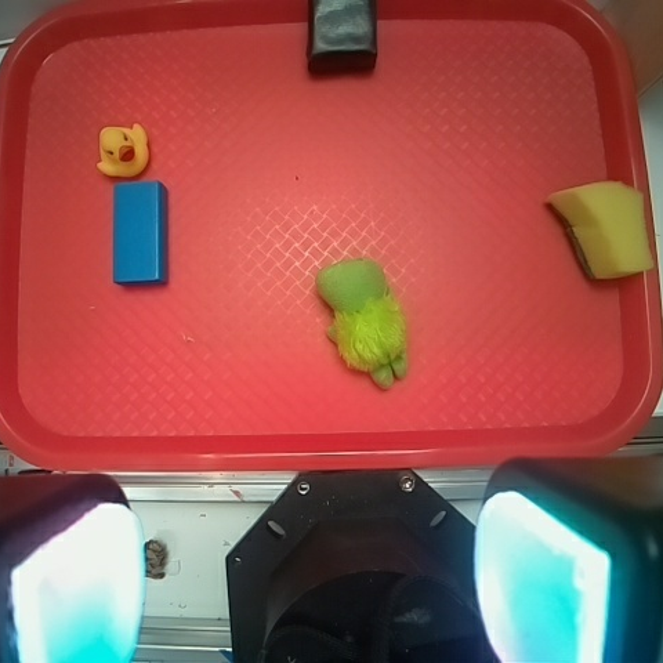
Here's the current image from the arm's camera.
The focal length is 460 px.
Range to the green animal? (in mm) Leave out the unit.
=> 253
Could you estimate how far the red tray is from the camera? (in mm) Leave out the unit.
=> 270
is the yellow sponge thinner than 57 millimetres across
(yes/no)
=> Yes.
